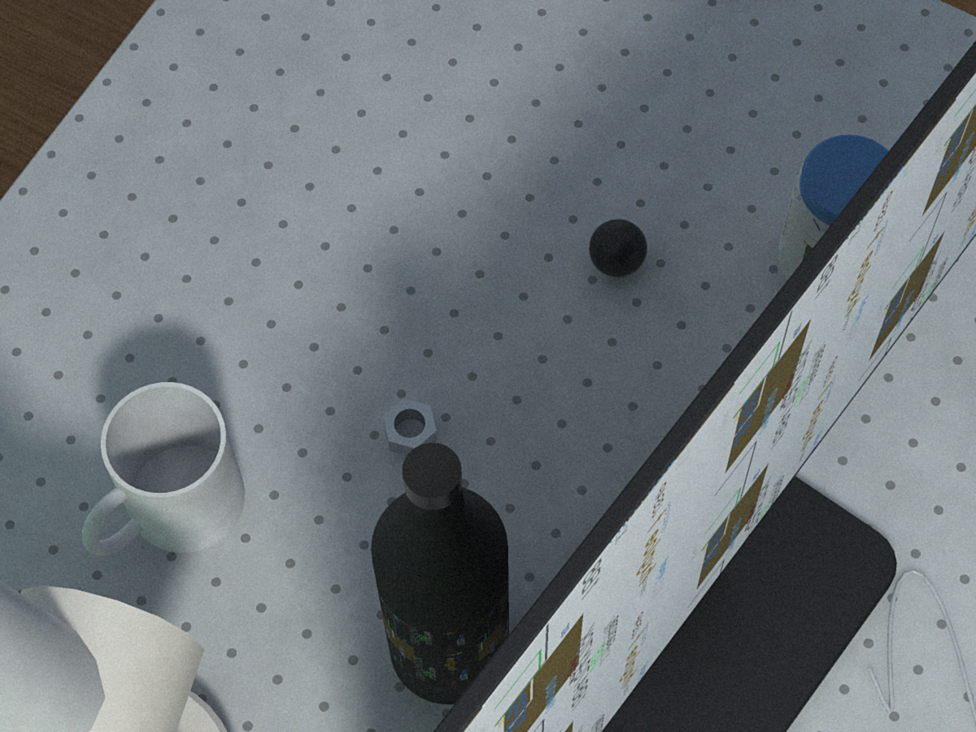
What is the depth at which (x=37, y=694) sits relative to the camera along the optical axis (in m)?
1.035

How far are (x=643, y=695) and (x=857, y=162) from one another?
1.199 feet

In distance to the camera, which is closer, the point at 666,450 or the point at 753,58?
the point at 666,450

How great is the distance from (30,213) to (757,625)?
1.897ft

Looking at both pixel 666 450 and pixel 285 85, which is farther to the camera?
pixel 285 85

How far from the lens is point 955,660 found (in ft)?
4.304

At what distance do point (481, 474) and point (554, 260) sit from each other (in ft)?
0.545

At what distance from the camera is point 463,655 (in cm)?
121.3

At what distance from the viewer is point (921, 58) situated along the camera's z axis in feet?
4.917

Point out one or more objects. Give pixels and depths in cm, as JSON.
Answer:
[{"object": "bottle", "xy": [441, 577], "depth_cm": 111.6}]

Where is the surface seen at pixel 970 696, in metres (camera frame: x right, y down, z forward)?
(0.302, 0.207, 1.299)

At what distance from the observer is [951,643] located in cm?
131.7

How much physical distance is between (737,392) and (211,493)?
464mm

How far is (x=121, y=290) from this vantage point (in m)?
1.429

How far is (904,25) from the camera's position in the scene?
4.957 feet

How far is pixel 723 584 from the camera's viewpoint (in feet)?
4.345

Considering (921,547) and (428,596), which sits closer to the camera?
(428,596)

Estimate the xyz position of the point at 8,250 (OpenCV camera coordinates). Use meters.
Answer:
(-0.333, -0.080, 1.443)
